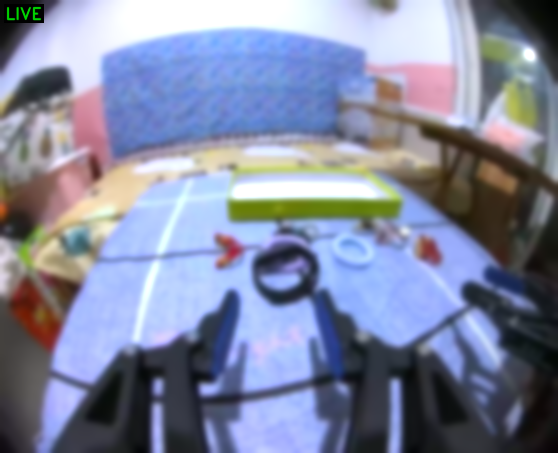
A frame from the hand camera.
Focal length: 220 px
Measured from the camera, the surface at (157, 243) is 248mm away.
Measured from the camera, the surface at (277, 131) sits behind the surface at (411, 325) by 1230mm.
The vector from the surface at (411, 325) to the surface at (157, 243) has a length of 296mm.
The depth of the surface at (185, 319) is 158mm.
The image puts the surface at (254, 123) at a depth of 1304mm.
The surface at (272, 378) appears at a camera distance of 121mm.
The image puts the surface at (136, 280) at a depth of 188mm.
